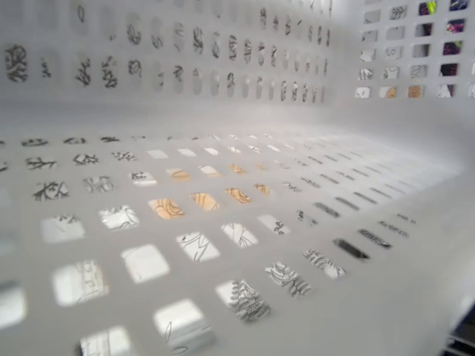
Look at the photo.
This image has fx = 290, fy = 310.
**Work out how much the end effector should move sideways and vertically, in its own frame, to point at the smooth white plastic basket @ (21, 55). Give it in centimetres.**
6.3 centimetres to the left, 7.8 centimetres up.

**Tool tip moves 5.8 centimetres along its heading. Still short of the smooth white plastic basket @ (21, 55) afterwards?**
No

